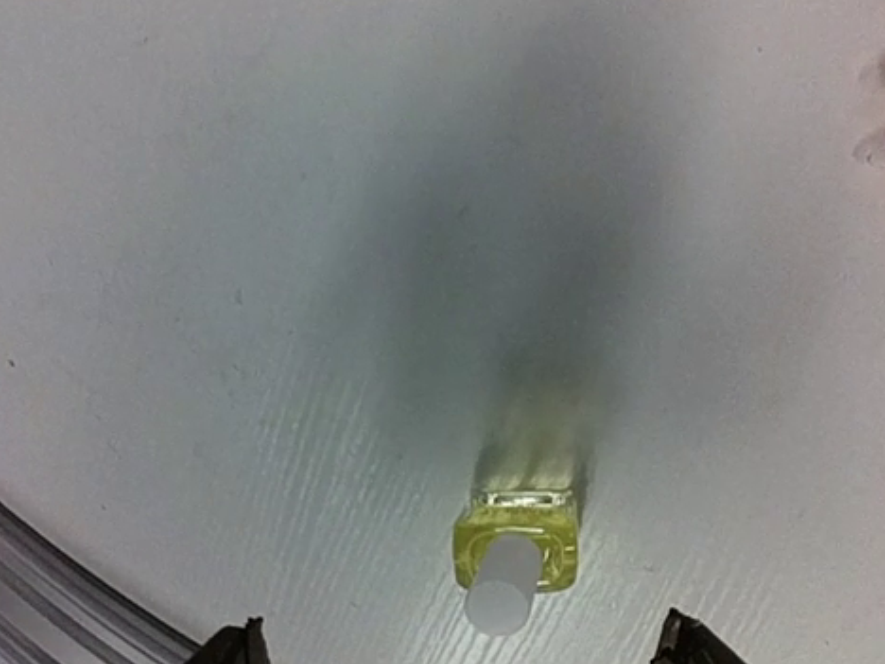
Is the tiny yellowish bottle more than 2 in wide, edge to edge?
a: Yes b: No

b

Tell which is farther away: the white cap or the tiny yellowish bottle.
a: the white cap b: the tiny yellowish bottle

b

